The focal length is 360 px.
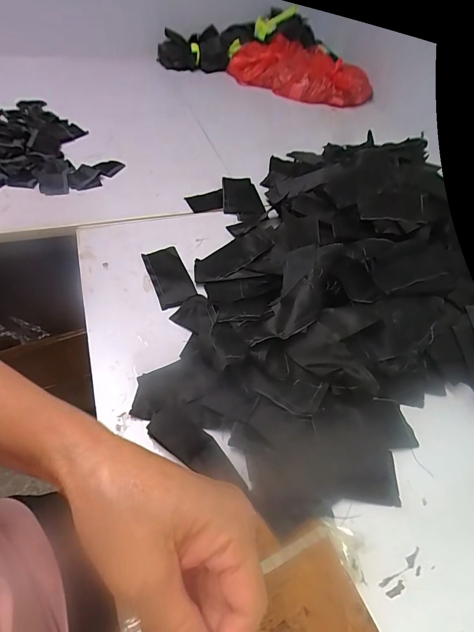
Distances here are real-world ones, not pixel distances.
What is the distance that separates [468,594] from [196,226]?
22.21 inches

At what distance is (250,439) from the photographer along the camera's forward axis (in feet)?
1.21

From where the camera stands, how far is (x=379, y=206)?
0.60 m

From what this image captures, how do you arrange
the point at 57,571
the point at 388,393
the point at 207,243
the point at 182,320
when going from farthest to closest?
the point at 207,243 > the point at 182,320 > the point at 388,393 > the point at 57,571

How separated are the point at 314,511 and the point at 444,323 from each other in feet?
0.93

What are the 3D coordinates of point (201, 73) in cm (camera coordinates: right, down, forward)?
(-12.3, -83.6, 124.9)

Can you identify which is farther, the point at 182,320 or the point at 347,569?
the point at 182,320

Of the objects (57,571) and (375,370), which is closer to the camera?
(57,571)

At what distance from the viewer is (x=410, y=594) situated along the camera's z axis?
308mm

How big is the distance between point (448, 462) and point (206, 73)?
136.8 centimetres

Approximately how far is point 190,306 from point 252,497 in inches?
9.85

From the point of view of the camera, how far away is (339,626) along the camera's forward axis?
0.919 feet

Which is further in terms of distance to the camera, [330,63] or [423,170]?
[330,63]

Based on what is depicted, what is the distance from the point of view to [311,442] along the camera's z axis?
37.0 centimetres

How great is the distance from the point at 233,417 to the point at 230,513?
0.733 feet

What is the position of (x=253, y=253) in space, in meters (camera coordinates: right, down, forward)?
(0.025, -0.096, 0.553)

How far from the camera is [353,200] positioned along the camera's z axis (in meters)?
0.60

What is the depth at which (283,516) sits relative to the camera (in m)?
0.33

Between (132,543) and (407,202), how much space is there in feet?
2.05

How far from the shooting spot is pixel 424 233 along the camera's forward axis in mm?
585

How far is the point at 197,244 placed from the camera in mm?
589

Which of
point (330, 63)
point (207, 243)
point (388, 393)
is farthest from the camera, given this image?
point (330, 63)

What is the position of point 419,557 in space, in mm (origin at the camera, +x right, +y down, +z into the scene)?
(164, 217, 325)
